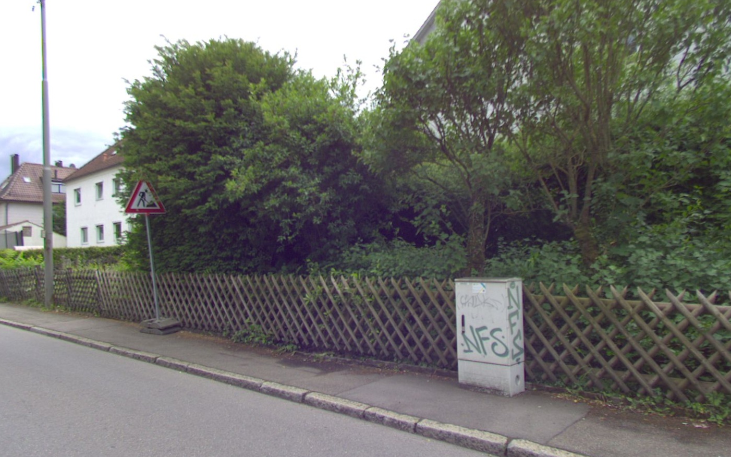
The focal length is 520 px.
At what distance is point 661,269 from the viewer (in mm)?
5317

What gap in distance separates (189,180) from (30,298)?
374 inches

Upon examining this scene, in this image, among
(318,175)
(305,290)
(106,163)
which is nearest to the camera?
(305,290)

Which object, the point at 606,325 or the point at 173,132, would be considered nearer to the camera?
the point at 606,325

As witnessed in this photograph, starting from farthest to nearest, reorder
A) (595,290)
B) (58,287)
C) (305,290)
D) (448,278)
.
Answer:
1. (58,287)
2. (305,290)
3. (448,278)
4. (595,290)

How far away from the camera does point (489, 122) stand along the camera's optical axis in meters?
6.72

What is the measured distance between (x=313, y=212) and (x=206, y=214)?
2.15m

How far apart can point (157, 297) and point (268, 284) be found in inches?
145

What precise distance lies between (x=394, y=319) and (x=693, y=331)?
3332 mm

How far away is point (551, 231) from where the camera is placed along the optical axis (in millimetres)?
8953

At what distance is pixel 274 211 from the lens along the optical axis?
303 inches

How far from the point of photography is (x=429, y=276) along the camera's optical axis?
22.0 feet

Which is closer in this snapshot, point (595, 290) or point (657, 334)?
point (657, 334)

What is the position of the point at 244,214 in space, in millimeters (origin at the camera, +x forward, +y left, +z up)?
(8817, 2079, 239)

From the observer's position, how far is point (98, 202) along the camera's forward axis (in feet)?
114

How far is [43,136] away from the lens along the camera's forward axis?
530 inches

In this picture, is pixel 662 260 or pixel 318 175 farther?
pixel 318 175

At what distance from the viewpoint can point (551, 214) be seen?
8956 mm

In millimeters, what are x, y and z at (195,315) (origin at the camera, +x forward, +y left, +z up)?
(9117, 3042, -1511)

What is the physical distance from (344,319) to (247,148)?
10.3 ft

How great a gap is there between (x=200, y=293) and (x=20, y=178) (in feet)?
175

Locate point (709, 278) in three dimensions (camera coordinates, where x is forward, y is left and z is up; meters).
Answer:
(5.25, -3.37, -0.48)

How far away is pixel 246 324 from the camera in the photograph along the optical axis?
8512 millimetres
